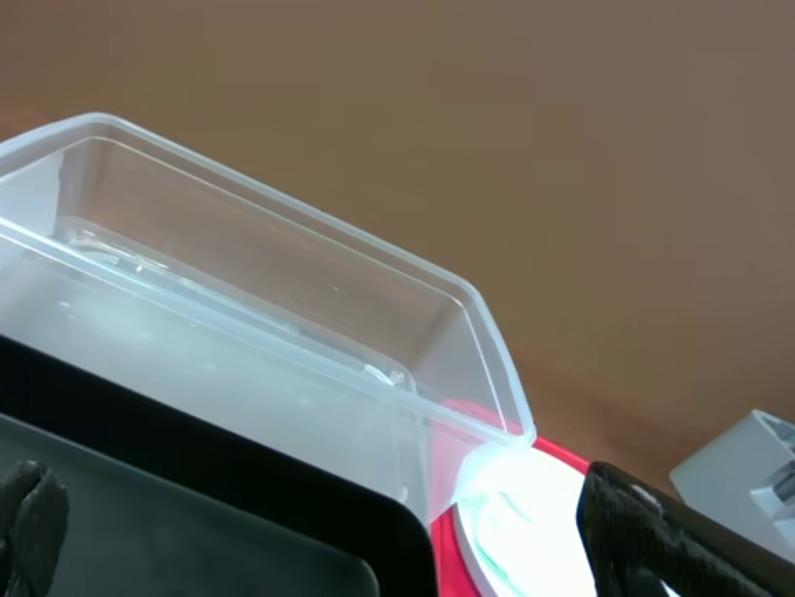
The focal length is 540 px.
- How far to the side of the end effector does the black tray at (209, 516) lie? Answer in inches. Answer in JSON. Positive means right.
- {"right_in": -2.3}
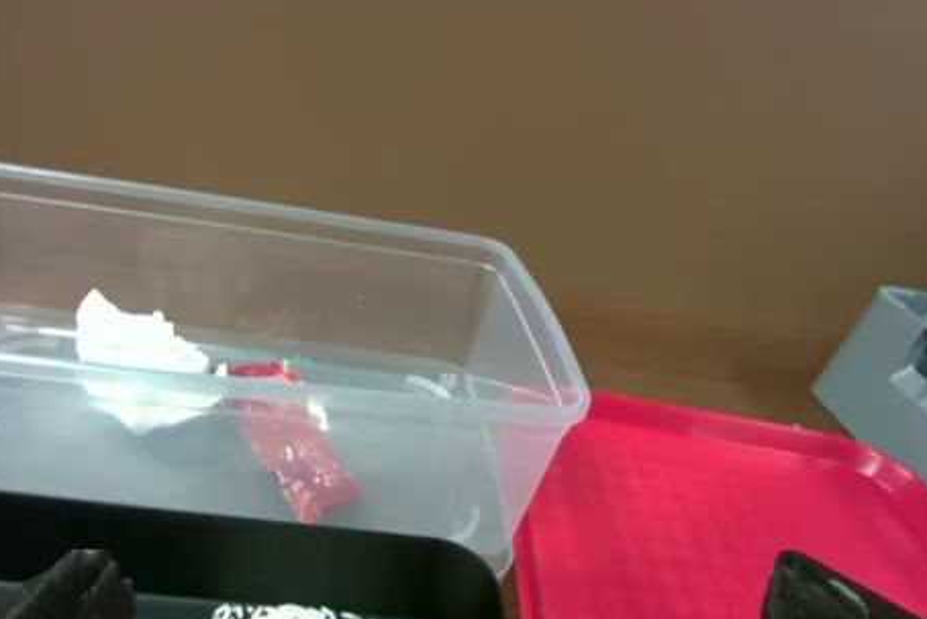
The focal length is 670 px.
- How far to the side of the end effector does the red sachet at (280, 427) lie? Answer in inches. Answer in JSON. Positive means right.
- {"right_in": -2.5}
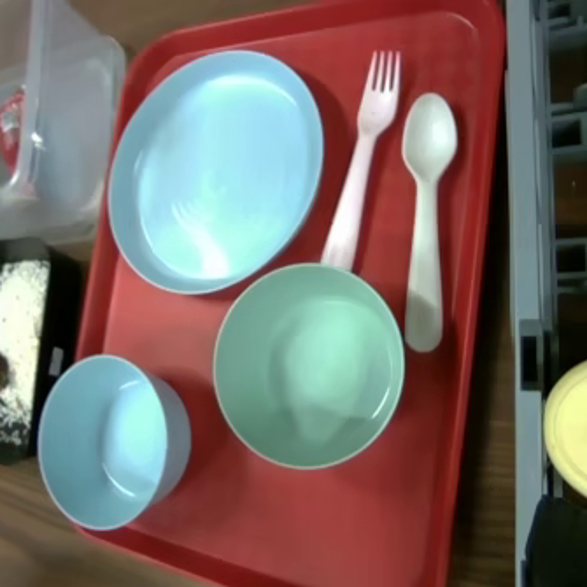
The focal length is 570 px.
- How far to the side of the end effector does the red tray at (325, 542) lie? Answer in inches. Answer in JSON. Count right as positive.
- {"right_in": 1.6}
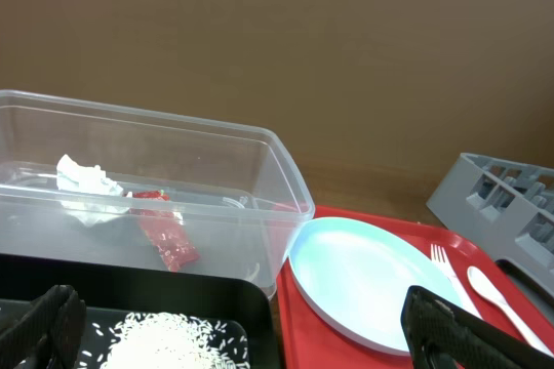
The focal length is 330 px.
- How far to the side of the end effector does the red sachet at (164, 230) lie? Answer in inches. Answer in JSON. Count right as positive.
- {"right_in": -2.4}
